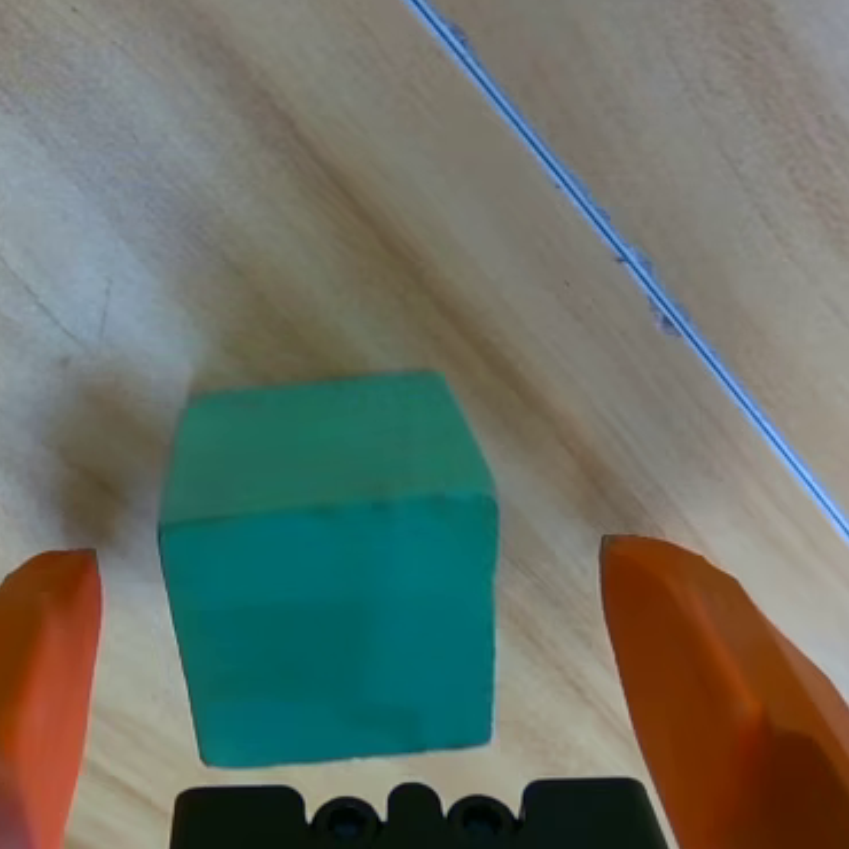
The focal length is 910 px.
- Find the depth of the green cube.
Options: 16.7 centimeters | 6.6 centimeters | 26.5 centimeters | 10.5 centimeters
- 10.5 centimeters
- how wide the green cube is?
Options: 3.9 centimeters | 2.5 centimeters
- 3.9 centimeters
